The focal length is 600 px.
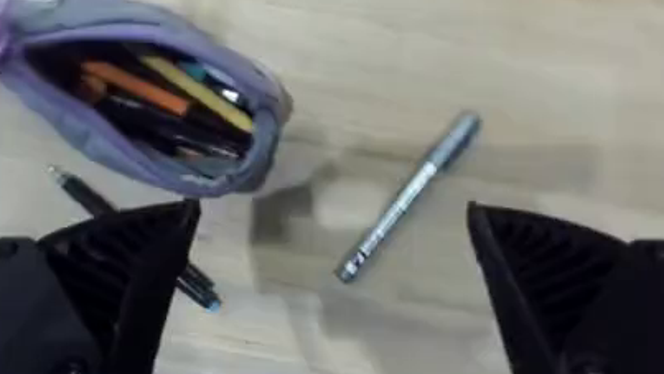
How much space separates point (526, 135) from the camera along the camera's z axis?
15.99 inches

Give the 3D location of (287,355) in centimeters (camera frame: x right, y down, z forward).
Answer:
(-3.0, 11.3, 41.2)

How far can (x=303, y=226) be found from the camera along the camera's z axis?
40.9cm

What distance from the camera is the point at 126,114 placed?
0.374 metres

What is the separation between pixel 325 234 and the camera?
409 mm

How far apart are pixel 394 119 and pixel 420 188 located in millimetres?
50

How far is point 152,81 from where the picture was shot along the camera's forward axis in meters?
0.377

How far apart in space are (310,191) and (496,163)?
127 mm

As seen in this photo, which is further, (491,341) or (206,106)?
(491,341)

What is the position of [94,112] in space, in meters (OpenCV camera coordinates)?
(-0.131, -0.041, 0.329)

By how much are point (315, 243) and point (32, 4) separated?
22.9cm

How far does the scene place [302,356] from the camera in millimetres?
412

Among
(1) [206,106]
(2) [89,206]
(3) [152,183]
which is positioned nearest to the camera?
(3) [152,183]

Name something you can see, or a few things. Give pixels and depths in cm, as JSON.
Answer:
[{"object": "silver pen", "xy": [409, 195], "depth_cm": 39.8}, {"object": "bag", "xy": [121, 94], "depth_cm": 37.4}, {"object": "dark pen", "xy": [88, 196], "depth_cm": 40.4}]

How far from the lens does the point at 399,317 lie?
0.410 metres

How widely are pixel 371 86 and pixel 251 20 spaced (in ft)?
0.308

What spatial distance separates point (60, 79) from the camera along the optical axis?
1.135 feet
